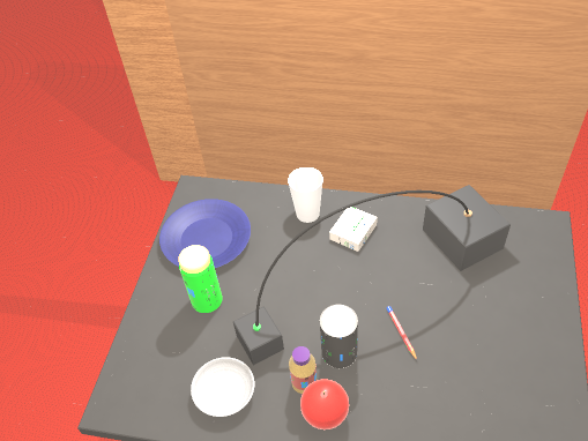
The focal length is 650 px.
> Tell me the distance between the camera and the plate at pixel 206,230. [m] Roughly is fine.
1.4
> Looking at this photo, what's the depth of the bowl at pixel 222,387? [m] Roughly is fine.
1.2
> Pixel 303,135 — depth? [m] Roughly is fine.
1.6
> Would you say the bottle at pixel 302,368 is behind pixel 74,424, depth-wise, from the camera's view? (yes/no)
No
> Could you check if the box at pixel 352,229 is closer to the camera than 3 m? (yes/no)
Yes
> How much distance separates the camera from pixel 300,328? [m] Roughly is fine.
1.2
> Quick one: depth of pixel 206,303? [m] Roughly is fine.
1.3
